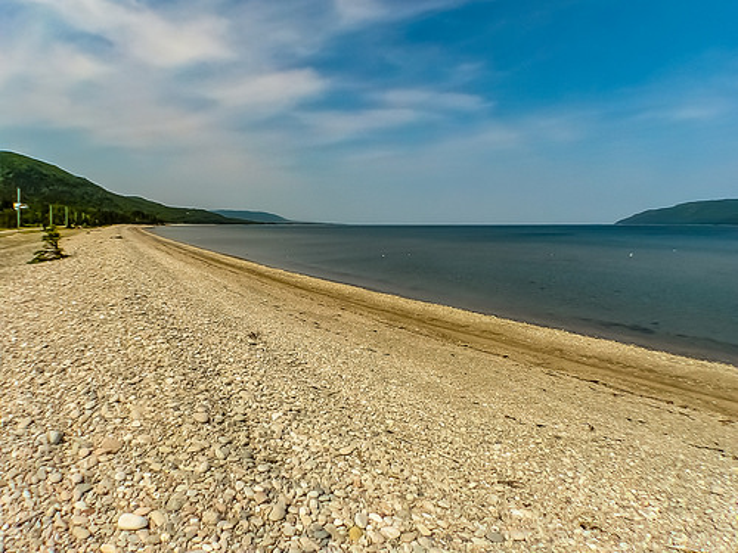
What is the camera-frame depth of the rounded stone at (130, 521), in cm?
461.3
